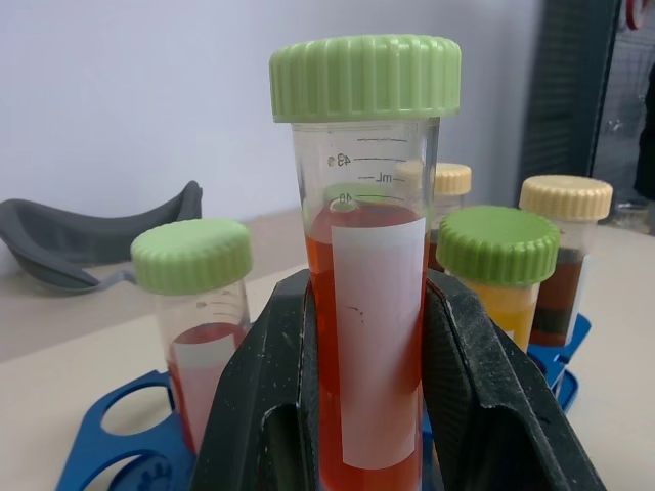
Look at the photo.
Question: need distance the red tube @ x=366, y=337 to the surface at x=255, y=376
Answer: 2.6 cm

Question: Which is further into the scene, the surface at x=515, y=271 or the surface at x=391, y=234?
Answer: the surface at x=515, y=271

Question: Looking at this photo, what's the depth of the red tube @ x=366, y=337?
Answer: 8.0 cm

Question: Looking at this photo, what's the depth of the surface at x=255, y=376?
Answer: 6.2 cm

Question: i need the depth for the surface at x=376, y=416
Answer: 8.6 cm

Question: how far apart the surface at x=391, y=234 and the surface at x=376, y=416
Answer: 4.0 cm

